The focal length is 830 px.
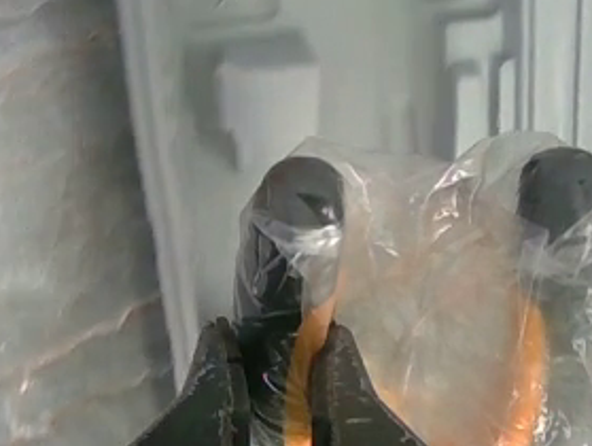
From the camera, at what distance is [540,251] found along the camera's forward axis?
15.8 centimetres

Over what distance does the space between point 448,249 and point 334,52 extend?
0.349 ft

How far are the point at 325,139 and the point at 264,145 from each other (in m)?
0.028

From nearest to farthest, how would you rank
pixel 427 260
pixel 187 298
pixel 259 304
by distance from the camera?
pixel 259 304
pixel 427 260
pixel 187 298

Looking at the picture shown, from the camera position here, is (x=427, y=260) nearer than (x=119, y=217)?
Yes

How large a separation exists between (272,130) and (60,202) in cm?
6.4

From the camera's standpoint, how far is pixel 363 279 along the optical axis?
153 mm

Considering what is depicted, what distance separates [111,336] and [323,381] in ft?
0.490

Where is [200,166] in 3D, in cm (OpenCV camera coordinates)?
(-2.8, -1.6, 24.5)

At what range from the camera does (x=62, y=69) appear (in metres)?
0.225

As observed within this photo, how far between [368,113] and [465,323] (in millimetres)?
113

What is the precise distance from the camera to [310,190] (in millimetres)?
132

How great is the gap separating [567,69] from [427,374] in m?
0.130

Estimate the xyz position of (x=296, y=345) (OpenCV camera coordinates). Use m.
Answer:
(0.000, 0.019, 0.132)

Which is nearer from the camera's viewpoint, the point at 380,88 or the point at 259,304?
the point at 259,304

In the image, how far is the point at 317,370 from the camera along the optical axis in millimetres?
125

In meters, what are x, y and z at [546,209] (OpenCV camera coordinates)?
(0.048, -0.003, 0.159)

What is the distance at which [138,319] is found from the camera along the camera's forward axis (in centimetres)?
25.4

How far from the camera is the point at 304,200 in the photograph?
13.1 centimetres

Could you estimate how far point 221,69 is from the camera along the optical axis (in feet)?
0.758

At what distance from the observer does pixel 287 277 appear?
130 millimetres

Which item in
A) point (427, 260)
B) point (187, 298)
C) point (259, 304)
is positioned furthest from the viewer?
point (187, 298)

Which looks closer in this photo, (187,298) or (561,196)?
(561,196)
